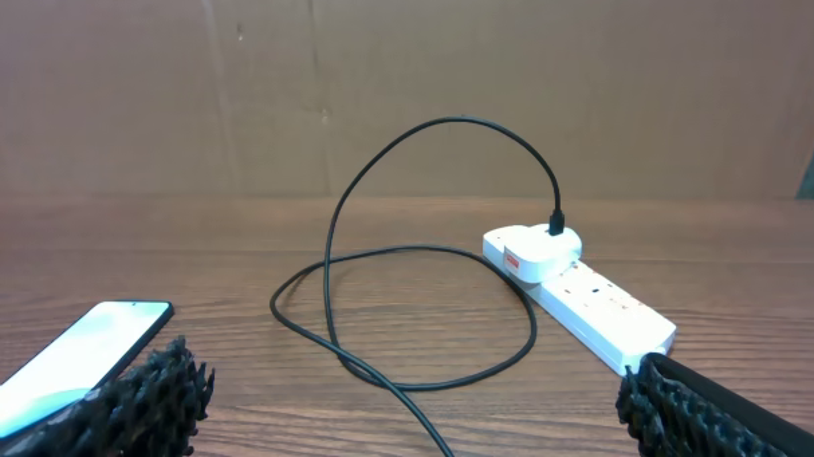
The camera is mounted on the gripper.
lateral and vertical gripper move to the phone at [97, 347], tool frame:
left 27.0 centimetres, down 17.5 centimetres
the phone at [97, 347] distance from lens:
35.3 centimetres
